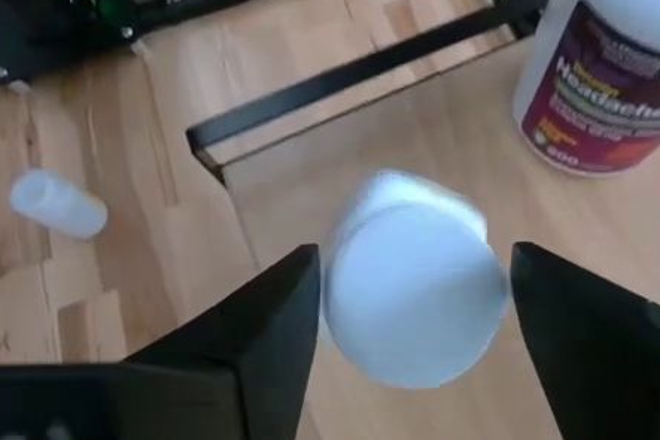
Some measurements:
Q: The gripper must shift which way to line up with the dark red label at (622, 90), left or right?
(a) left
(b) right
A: b
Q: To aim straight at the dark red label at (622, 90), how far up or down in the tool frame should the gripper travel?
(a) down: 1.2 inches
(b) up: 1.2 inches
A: b
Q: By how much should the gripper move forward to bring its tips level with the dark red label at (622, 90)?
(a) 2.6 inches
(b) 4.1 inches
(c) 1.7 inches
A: c
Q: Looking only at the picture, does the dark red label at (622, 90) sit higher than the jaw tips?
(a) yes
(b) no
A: a
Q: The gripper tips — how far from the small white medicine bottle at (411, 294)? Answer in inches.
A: 0.5 inches
